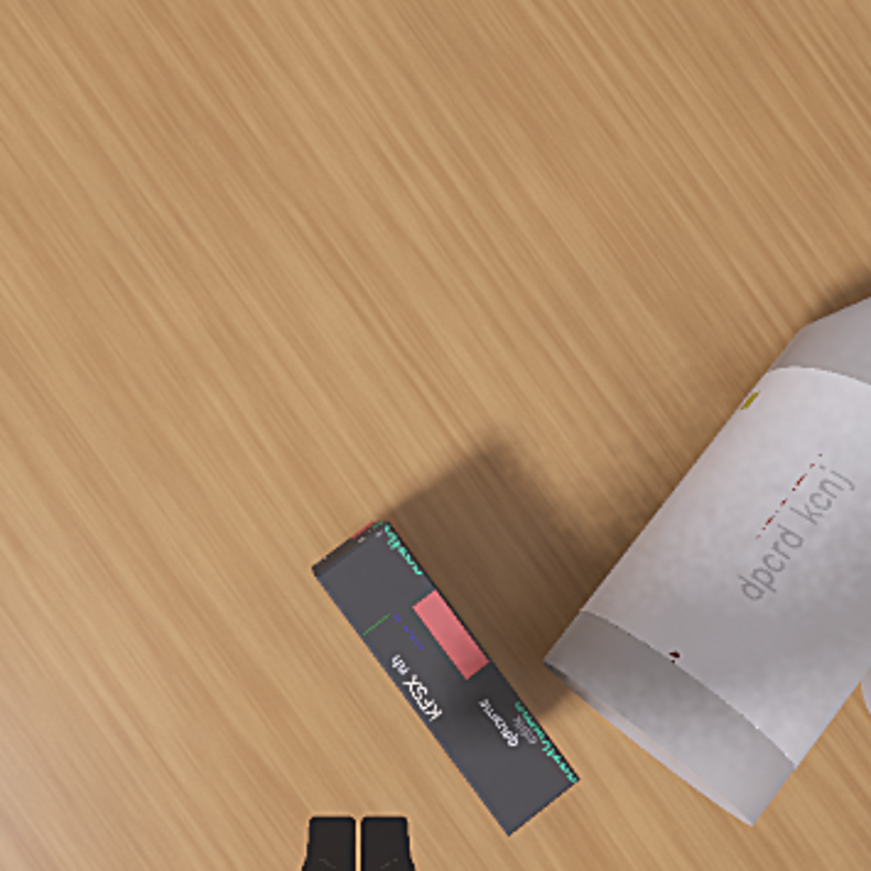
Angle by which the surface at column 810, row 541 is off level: 18 degrees
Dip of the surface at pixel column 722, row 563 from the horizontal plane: 41 degrees
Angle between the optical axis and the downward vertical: 10 degrees
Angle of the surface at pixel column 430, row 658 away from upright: 90 degrees
